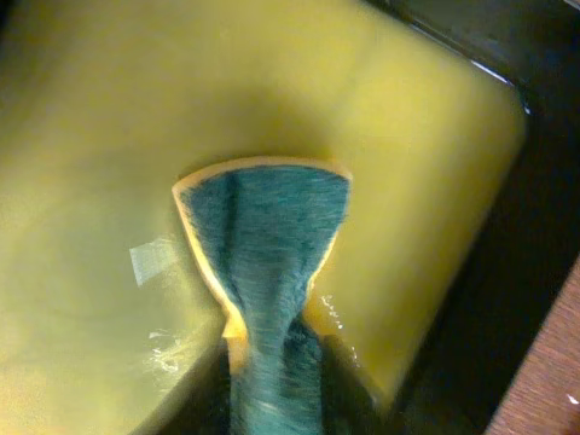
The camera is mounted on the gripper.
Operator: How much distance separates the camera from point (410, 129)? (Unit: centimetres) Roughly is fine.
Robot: It's roughly 14 centimetres from the lens.
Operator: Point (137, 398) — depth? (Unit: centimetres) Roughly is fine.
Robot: The camera is 14 centimetres from point (137, 398).
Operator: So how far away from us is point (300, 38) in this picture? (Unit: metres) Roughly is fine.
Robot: Roughly 0.13 metres.
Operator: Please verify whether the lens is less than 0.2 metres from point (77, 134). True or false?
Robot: True.
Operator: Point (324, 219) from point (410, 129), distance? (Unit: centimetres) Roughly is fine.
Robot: Estimated: 5 centimetres.
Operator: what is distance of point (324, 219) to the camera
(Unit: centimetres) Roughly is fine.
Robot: It's roughly 12 centimetres from the lens.
